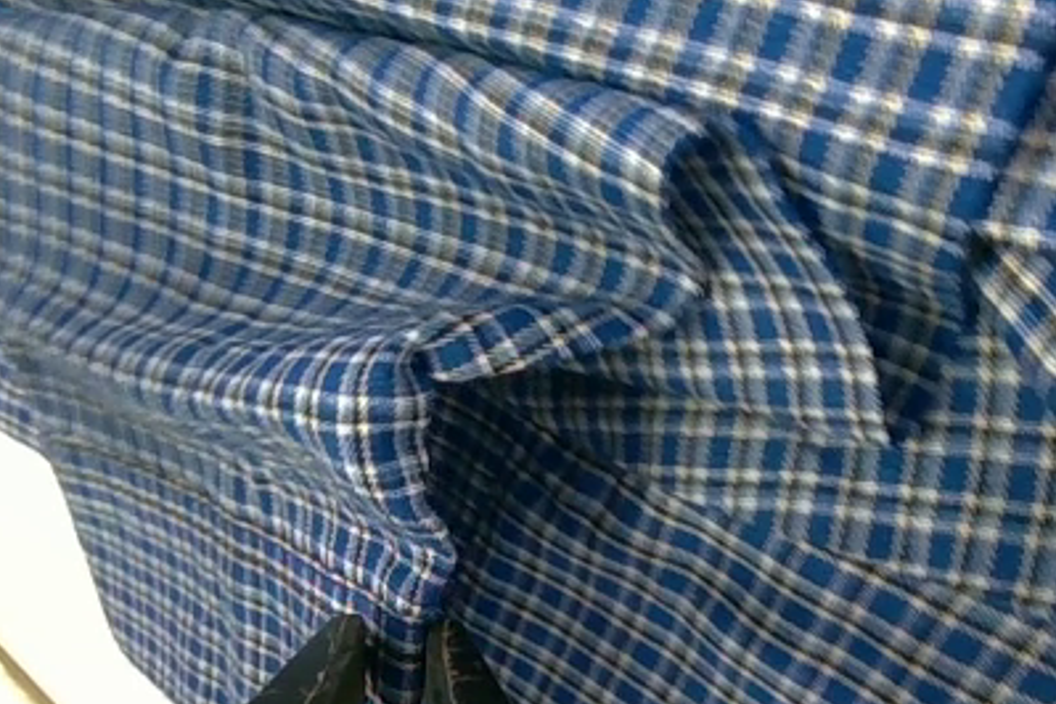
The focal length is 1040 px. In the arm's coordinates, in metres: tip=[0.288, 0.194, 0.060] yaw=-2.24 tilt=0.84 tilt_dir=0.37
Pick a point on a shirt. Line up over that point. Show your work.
Shirt: pixel (623, 279)
Where the gripper would land: (405, 634)
Offset right in the picture ≈ 0.019 m
Offset up in the picture ≈ 0.052 m
Picture right, in the arm's axes = (cos(yaw), sin(yaw)) = (cos(-2.24), sin(-2.24)) = (-0.620, -0.784)
Picture up, in the arm's axes = (-sin(yaw), cos(yaw)) = (0.784, -0.620)
Move = offset right × picture right + offset up × picture up = 0.019 × (-0.620, -0.784) + 0.052 × (0.784, -0.620) = (0.029, -0.047) m
Target = tip + move = (0.288, 0.194) + (0.029, -0.047) = (0.317, 0.147) m
Distance to move = √(0.029² + (-0.047)²) = 0.055 m
Lined up before moving (within 0.02 m)? 0.055 ≥ 0.02, so no
